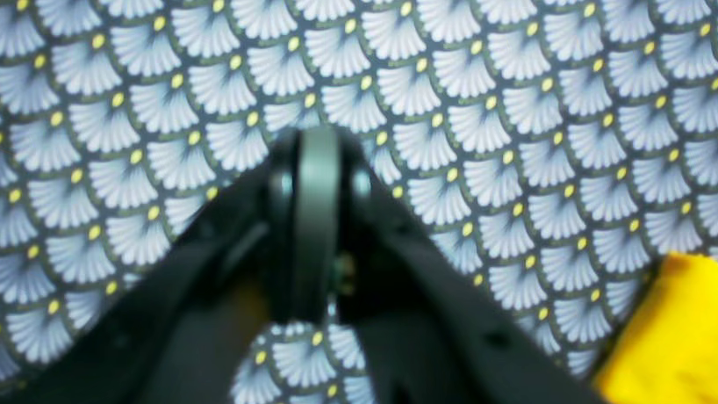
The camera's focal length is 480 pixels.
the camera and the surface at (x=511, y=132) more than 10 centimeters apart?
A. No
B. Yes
B. Yes
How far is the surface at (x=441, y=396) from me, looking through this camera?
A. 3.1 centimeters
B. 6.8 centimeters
B. 6.8 centimeters
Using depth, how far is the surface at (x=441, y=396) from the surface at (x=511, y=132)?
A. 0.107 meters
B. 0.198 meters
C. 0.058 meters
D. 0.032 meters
B. 0.198 meters
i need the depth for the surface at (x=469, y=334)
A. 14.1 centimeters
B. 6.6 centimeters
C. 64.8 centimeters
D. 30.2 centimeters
B. 6.6 centimeters
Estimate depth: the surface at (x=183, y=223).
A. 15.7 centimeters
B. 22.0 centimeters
B. 22.0 centimeters
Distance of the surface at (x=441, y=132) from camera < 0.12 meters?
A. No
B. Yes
A. No
